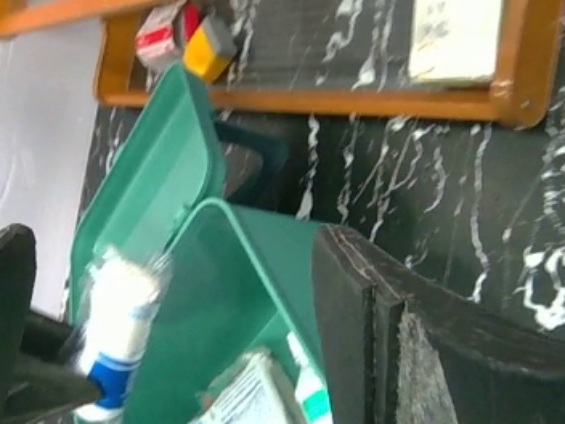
### Passing an item from the spot of the lid at (167,167) to the spot of the white bottle at (318,419), which image direction does it move: left or right?
A. left B. right
B.

### Does moving the white bottle at (318,419) a short way to the right in the image take it farther from the lid at (167,167)?
A. yes B. no
A.

### Trimming the image from the bottom edge upward, which of the white bottle at (318,419) or the lid at (167,167) stays visible longer?
A. the white bottle B. the lid
B.

